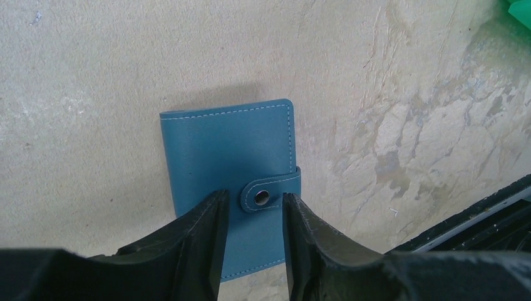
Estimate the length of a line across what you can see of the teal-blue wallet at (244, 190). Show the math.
True span ~ 7.4 cm
Endpoints: (173, 198), (300, 184)
Apparent span = sqrt((300 - 173)**2 + (198 - 184)**2) = 128 px
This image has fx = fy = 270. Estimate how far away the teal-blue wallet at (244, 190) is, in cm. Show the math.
Depth = focal length * true span / apparent span = 270 * 7.4 / 128 = 15.6 cm
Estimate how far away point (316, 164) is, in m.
0.20
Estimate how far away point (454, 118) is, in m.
0.23
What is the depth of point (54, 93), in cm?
13.4
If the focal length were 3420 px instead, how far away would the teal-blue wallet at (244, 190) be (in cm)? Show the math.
Depth = focal length * true span / apparent span = 3420 * 7.4 / 128 = 197.7 cm
